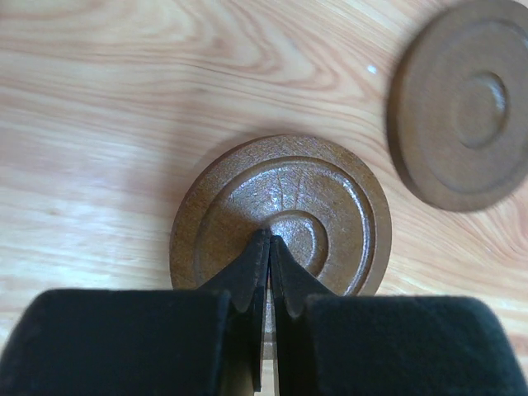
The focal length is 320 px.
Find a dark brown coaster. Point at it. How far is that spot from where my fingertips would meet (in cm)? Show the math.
Where the fingertips would meet: at (267, 241), depth ≈ 14.9 cm
Dark brown coaster: at (303, 187), depth ≈ 14.5 cm
Forward = object depth - fingertip depth = 14.5 - 14.9 = -0.4 cm
Right of the fingertips ≈ 1.6 cm
Down from the fingertips ≈ -2.4 cm
Total distance = √(forward² + right² + down²) = √((-0.4)² + 1.6² + (-2.4)²) = 2.9 cm
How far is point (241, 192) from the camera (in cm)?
13.8
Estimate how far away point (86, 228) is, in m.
0.130
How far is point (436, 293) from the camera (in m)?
0.195
